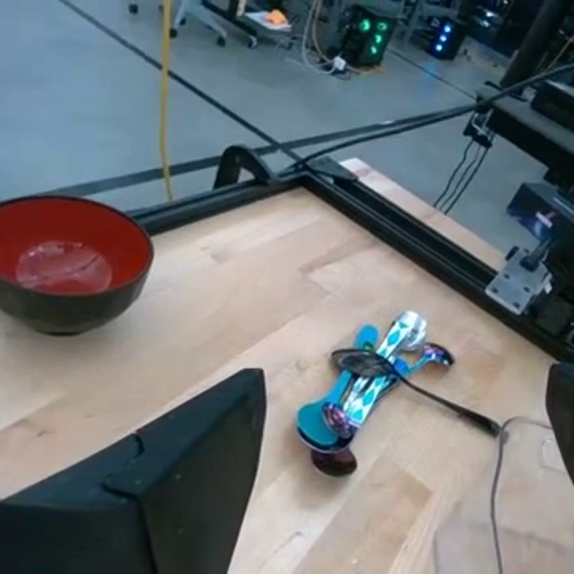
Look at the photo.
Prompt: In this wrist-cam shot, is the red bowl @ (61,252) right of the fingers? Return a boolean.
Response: False

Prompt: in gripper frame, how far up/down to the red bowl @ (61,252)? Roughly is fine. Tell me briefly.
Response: It's 5 cm down in the gripper's frame.

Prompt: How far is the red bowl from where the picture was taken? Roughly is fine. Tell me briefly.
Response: The camera is 38 cm from the red bowl.

